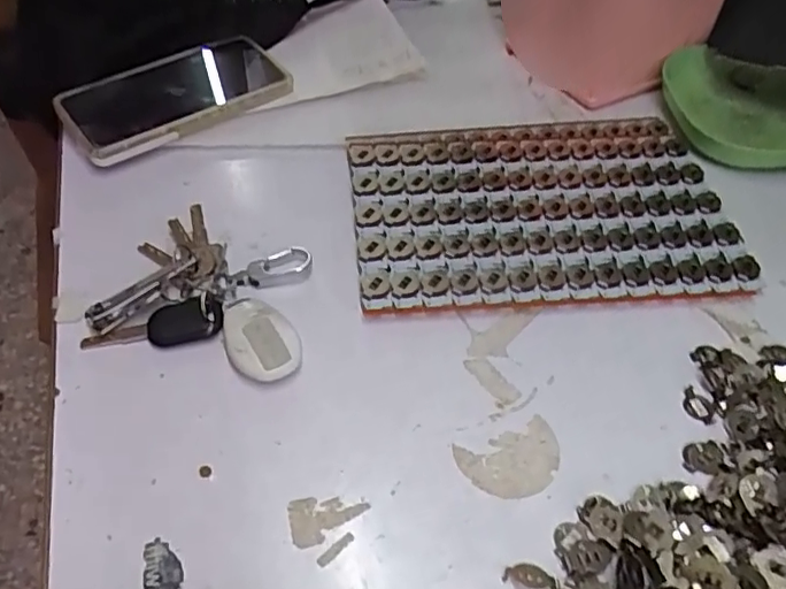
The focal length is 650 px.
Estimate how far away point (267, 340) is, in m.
0.355
